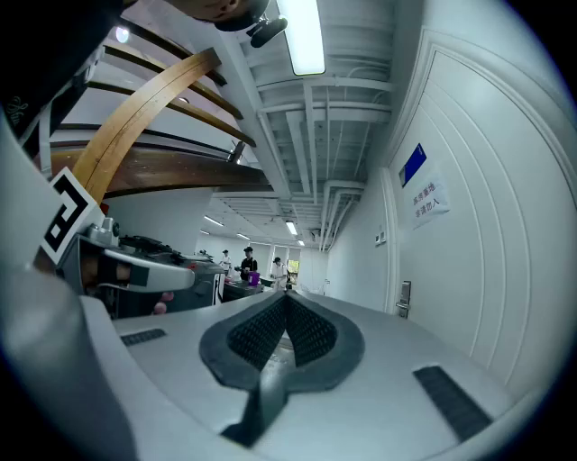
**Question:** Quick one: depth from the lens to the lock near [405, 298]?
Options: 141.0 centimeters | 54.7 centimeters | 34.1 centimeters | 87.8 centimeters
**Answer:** 54.7 centimeters

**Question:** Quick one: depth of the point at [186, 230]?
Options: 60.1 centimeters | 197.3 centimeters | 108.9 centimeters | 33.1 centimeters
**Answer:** 197.3 centimeters

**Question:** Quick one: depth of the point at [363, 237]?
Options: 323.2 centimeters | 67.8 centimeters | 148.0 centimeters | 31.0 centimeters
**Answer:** 148.0 centimeters

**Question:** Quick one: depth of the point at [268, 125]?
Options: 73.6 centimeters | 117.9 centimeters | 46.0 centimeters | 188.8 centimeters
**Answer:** 117.9 centimeters

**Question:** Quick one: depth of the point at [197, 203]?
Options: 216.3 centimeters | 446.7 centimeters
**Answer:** 216.3 centimeters

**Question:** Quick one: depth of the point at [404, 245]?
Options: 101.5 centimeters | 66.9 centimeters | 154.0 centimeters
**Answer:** 66.9 centimeters

